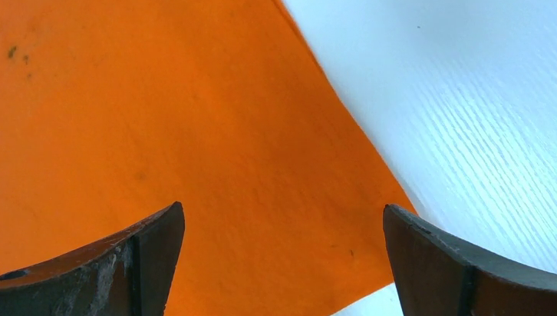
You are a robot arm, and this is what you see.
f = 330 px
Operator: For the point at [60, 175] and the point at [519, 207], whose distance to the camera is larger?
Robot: The point at [60, 175]
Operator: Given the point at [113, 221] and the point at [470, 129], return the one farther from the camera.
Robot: The point at [113, 221]
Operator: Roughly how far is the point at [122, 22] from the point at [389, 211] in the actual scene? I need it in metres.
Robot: 0.245 m
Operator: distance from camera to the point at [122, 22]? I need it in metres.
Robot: 0.263 m
